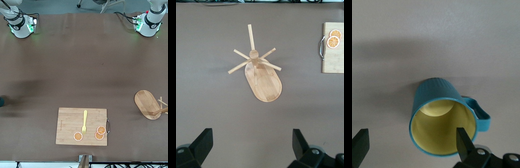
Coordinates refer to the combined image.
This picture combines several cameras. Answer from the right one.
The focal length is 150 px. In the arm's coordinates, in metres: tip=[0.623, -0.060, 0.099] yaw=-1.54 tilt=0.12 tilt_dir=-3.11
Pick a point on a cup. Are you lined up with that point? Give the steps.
Cup: pixel (443, 117)
Where the gripper would land: (413, 126)
Gap right in the image ≈ 0.046 m
Gap up in the image ≈ -0.032 m (as if seen from straight overhead; perspective puts the point's pixel above the landing spot)
Image right, in the arm's axes = (cos(yaw), sin(yaw)) = (cos(-1.54), sin(-1.54)) = (0.031, -1.000)
Image up, in the arm's axes = (-sin(yaw), cos(yaw)) = (1.000, 0.031)
Move = gap right × image right + gap up × image up = 0.046 × (0.031, -1.000) + (-0.032) × (1.000, 0.031) = (-0.031, -0.047) m
Goal = tip + move = (0.623, -0.060) + (-0.031, -0.047) = (0.592, -0.107) m
Distance to move = √((-0.031)² + (-0.047)²) = 0.056 m
Lined up (within 0.02 m)? 0.056 ≥ 0.02, so no
